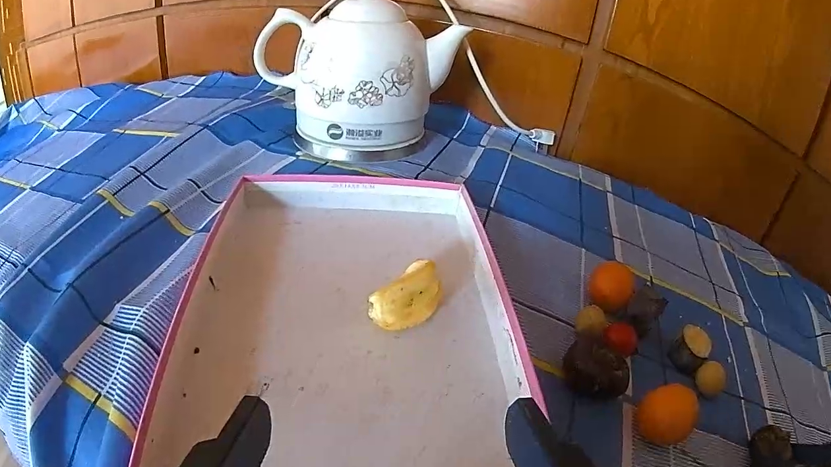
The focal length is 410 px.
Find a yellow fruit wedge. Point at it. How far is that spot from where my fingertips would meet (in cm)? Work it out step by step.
Where the fingertips would meet: at (386, 399), depth ≈ 13.1 cm
Yellow fruit wedge: at (406, 302), depth ≈ 22.6 cm
Forward = object depth - fingertip depth = 22.6 - 13.1 = 9.5 cm
Right of the fingertips ≈ 1.1 cm
Down from the fingertips ≈ -3.0 cm
Straight-line distance = √(forward² + right² + down²) = √(9.5² + 1.1² + (-3.0)²) = 10.0 cm
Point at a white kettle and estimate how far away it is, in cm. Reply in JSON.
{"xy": [365, 76], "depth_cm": 34.3}
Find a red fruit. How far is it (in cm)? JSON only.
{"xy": [618, 335], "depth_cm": 23.8}
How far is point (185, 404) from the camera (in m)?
0.19
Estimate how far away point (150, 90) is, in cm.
57.4
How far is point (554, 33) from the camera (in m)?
0.41
